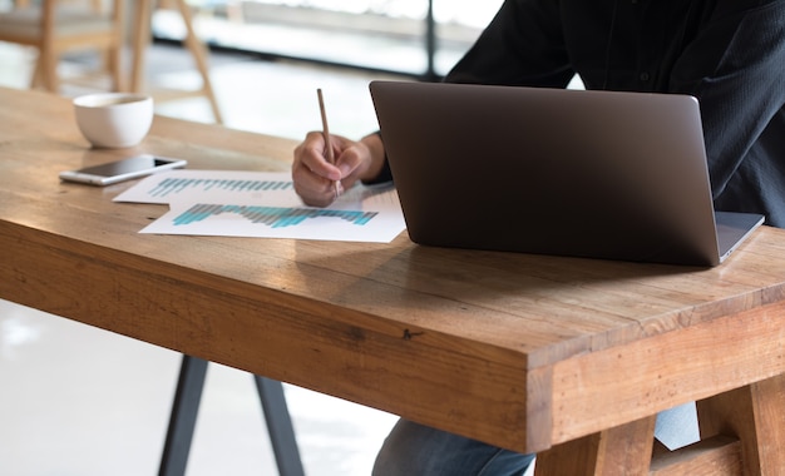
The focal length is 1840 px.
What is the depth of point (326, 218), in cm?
190.0
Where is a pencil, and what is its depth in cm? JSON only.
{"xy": [327, 138], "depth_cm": 192.9}
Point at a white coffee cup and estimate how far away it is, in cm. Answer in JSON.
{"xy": [114, 118], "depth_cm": 220.6}
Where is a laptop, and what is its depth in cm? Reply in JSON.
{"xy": [554, 172], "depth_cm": 167.2}
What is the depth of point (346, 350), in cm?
162.0
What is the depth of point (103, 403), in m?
2.820
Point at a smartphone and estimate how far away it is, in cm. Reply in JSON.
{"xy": [122, 169], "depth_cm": 208.4}
